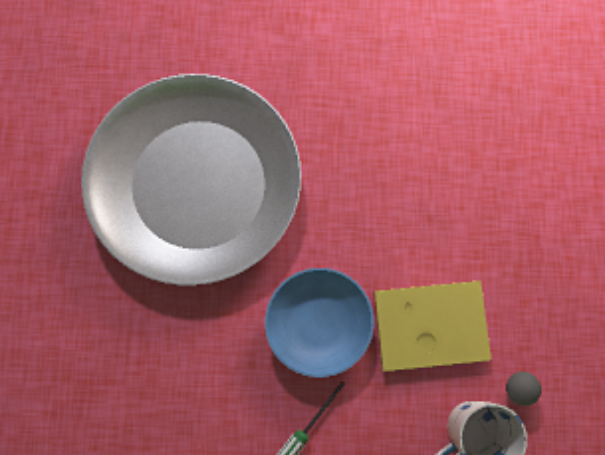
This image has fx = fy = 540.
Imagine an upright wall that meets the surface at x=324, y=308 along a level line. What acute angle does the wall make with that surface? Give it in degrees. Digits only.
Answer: 90
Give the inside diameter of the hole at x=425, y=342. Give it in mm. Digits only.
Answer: 25
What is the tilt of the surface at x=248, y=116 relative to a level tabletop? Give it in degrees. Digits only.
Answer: 29
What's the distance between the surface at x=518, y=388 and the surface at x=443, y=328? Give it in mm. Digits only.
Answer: 114
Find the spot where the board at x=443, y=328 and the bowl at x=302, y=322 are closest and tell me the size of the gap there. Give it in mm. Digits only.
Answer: 14
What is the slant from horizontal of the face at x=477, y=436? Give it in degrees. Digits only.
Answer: 0
